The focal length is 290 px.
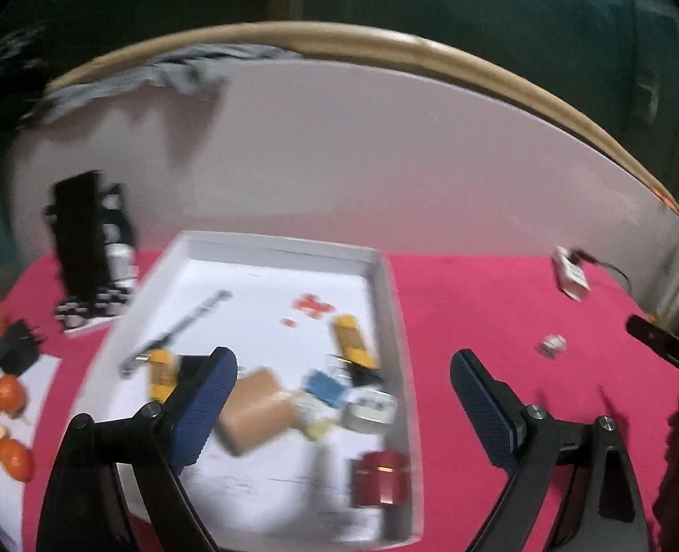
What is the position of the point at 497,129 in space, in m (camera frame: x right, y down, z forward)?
(0.201, -0.188, 0.289)

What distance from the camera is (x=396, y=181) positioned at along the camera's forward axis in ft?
1.079

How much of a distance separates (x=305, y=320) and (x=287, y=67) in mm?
271

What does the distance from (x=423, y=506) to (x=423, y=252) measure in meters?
0.322

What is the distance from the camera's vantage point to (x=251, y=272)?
0.341 m

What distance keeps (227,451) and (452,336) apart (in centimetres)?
25.5

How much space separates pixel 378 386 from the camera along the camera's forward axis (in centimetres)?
23.8

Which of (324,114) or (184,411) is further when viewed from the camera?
(324,114)

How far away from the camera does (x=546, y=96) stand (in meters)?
0.283

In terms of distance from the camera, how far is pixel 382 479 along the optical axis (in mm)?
156

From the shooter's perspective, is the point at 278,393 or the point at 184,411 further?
the point at 278,393

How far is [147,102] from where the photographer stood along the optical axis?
22.5cm

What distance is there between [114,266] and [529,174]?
0.560 meters

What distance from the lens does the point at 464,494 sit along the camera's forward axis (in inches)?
6.46

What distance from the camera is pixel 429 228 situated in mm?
374

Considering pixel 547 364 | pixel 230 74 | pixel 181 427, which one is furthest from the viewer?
pixel 547 364

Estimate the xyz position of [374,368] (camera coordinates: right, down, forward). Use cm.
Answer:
(3.1, 8.3, 24.4)

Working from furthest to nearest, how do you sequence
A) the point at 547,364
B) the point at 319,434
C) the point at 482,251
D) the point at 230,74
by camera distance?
1. the point at 482,251
2. the point at 547,364
3. the point at 230,74
4. the point at 319,434

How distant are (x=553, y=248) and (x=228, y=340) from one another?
54.7 centimetres

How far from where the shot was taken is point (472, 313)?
33.1cm

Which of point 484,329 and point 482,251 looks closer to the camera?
point 484,329

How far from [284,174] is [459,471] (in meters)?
0.349

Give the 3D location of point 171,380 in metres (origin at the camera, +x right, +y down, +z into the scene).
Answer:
(-0.138, 0.085, 0.194)
